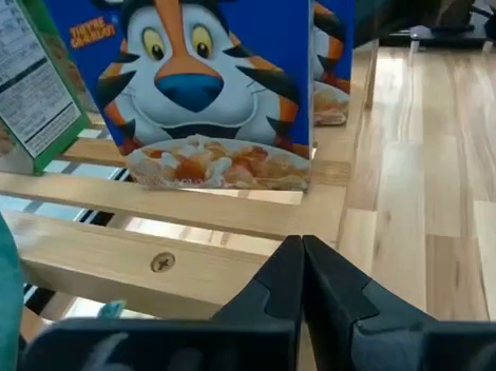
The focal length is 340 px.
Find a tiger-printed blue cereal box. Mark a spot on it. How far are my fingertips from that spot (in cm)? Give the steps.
Where the fingertips would meet: pixel (305, 251), depth ≈ 11.0 cm
Tiger-printed blue cereal box: pixel (194, 64), depth ≈ 10.0 cm
Forward = object depth − fingertip depth = 10.0 − 11.0 = -1.0 cm
Right of the fingertips ≈ -3.3 cm
Down from the fingertips ≈ -5.7 cm
Straight-line distance = √(forward² + right² + down²) = √((-1.0)² + (-3.3)² + (-5.7)²) = 6.7 cm
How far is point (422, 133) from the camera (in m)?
0.414
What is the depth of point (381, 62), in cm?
54.9
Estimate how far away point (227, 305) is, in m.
0.062
